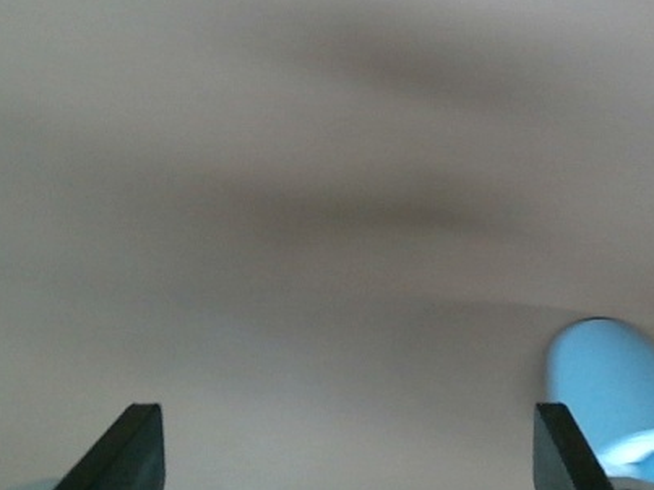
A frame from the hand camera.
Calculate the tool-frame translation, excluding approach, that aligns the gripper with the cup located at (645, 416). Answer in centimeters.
12.6 cm right; 5.6 cm down.
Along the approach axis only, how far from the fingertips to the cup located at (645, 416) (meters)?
0.115 m.
